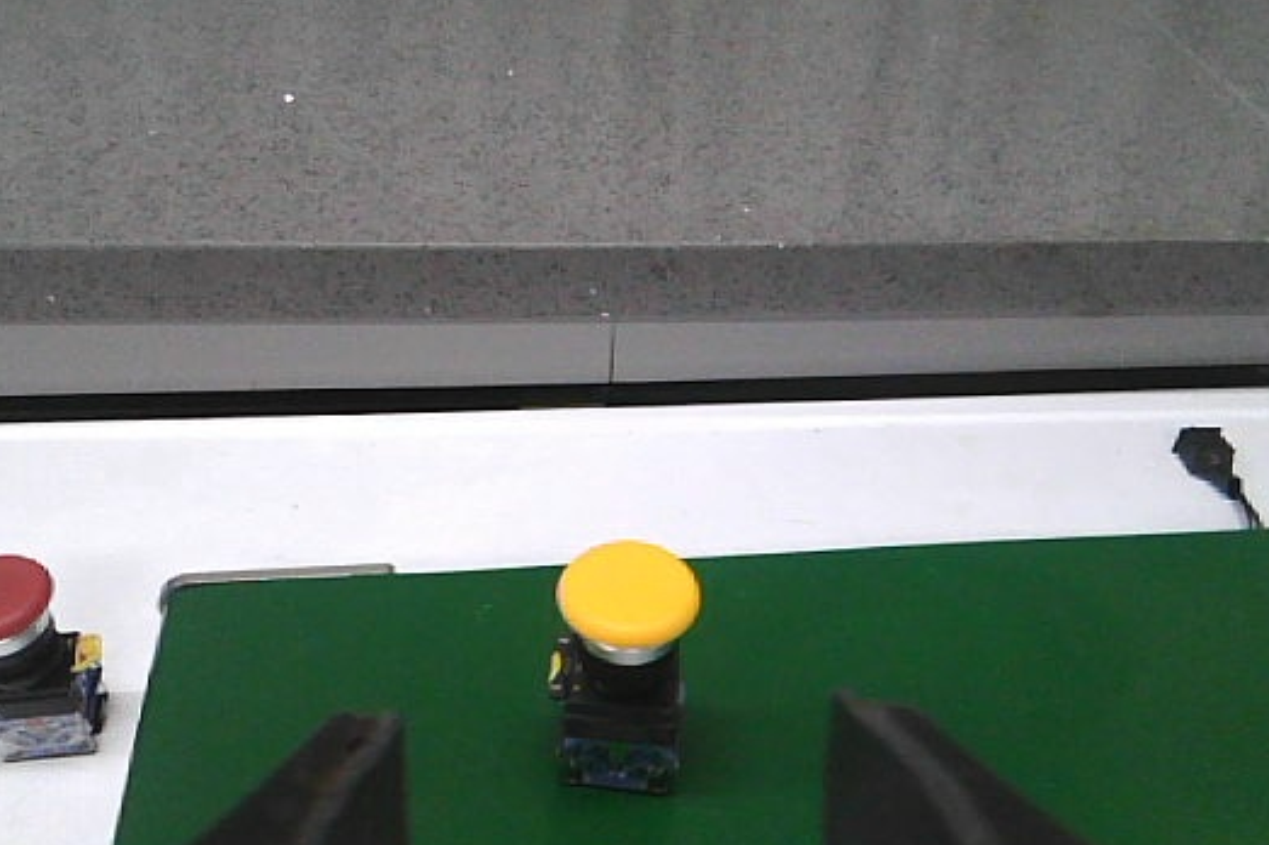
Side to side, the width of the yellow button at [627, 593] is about 1.6 inches.
